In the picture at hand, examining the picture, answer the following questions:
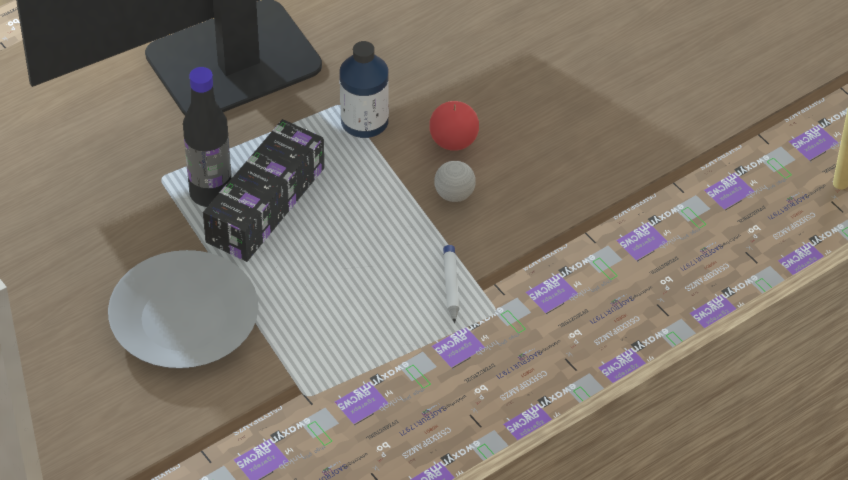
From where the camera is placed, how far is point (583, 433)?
9.938 feet

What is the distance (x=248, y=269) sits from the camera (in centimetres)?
342.0

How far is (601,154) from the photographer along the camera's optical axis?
11.674 feet

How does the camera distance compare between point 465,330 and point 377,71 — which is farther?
point 465,330

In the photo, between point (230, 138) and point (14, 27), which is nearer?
point (230, 138)

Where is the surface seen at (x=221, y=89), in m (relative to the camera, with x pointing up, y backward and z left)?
(0.214, -3.619, 0.288)

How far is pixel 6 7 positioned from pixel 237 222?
5.219 ft

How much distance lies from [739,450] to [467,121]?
1.946ft

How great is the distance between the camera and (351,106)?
3531mm

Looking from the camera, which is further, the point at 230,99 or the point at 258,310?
the point at 230,99

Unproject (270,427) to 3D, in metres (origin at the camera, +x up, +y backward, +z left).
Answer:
(-0.310, -4.199, 0.254)

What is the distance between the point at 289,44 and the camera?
367.7 cm

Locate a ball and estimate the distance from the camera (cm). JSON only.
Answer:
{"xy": [454, 181], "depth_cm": 345.8}

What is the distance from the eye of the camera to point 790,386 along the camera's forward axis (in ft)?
10.853

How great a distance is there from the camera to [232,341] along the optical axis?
3320 millimetres

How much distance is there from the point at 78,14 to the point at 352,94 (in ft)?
1.280

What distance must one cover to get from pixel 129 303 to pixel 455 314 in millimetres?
432

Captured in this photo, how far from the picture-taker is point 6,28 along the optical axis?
188.46 inches

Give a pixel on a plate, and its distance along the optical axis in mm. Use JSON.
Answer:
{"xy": [183, 309], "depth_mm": 3370}
